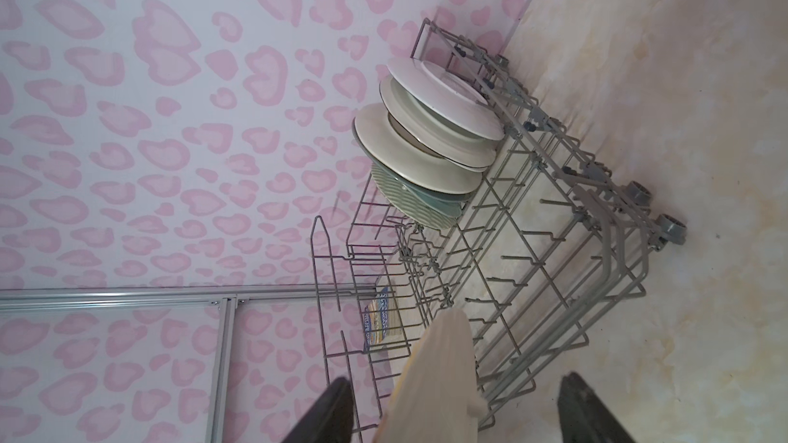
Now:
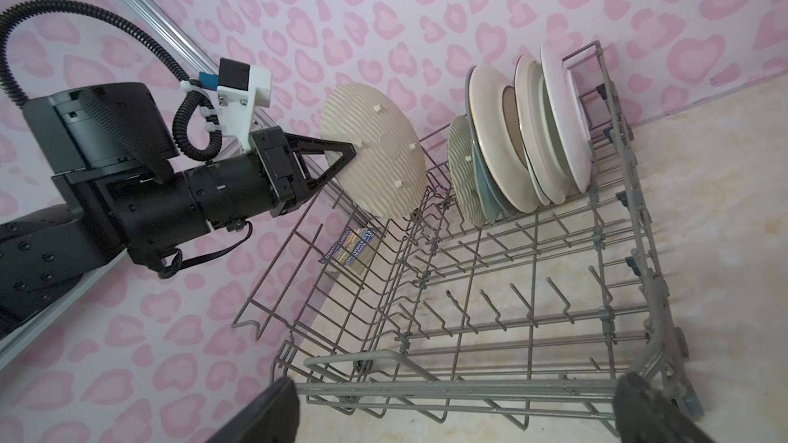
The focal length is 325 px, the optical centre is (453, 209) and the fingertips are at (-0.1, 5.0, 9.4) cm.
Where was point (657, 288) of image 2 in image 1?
[596, 173]
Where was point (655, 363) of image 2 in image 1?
[617, 242]
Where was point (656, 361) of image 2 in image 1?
[617, 241]
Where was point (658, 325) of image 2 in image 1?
[613, 199]
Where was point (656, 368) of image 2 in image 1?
[623, 237]
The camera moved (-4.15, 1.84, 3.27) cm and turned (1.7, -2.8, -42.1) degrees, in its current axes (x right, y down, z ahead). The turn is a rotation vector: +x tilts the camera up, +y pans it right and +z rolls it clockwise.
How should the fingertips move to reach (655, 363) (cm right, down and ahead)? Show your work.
In image 1: (617, 242)
Lens distortion: small
With the camera's turn undone = (617, 242) rotated by (-1.7, 2.8, 42.1) degrees = (567, 362)
Parallax in x = 567 - 655 = -88 px
Pixels from centre = 567 - 453 = 114 px
Depth = (focal length * move right - pixels from centre * move ahead) / parallax = (325 * (-4.15) - 114 * 3.27) / (-88) = (-1348.75 - 372.78) / (-88) = -1721.53 / (-88) = 19.6 cm
Right of the camera ≈ 12.3 cm
Down from the camera ≈ 8.7 cm
From the fingertips = (right, down, depth) - fingertips = (12.3, 8.7, 19.6) - (-0.1, 5.0, 9.4) = (12.4, 3.7, 10.2) cm
Between the fingers? no
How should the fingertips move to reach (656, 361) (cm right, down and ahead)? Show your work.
In image 1: (617, 241)
Lens distortion: small
With the camera's turn undone = (617, 241) rotated by (-1.7, 2.8, 42.1) degrees = (568, 361)
Parallax in x = 568 - 656 = -88 px
Pixels from centre = 568 - 453 = 115 px
Depth = (focal length * move right - pixels from centre * move ahead) / parallax = (325 * (-4.15) - 115 * 3.27) / (-88) = (-1348.75 - 376.05) / (-88) = -1724.8 / (-88) = 19.6 cm
Right of the camera ≈ 12.2 cm
Down from the camera ≈ 8.7 cm
From the fingertips = (right, down, depth) - fingertips = (12.2, 8.7, 19.6) - (-0.1, 5.0, 9.4) = (12.3, 3.7, 10.2) cm
Between the fingers? no
